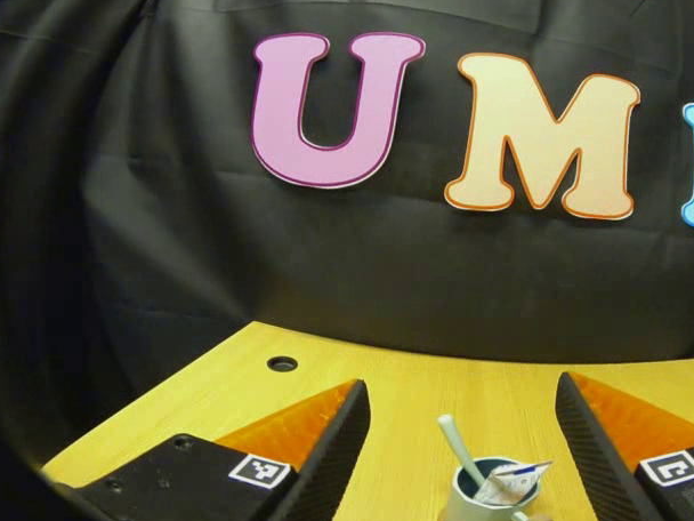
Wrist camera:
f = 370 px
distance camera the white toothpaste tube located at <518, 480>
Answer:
202 mm
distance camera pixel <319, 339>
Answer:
693 mm
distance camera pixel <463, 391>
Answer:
518 mm
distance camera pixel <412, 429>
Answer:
427 mm
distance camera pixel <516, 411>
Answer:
454 mm
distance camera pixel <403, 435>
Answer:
412 mm
